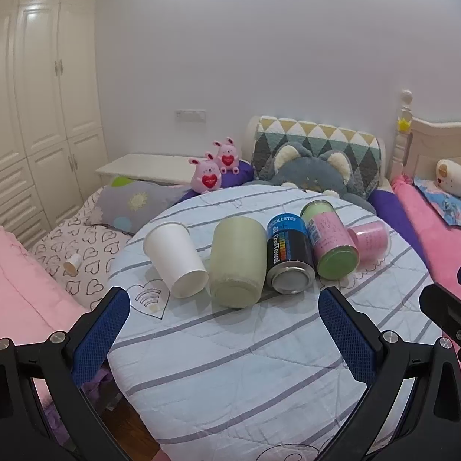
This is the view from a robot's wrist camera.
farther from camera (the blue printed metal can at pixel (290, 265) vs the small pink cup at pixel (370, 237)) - the small pink cup
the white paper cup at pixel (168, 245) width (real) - 5.8 centimetres
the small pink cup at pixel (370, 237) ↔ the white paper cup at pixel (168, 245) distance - 30.1 centimetres
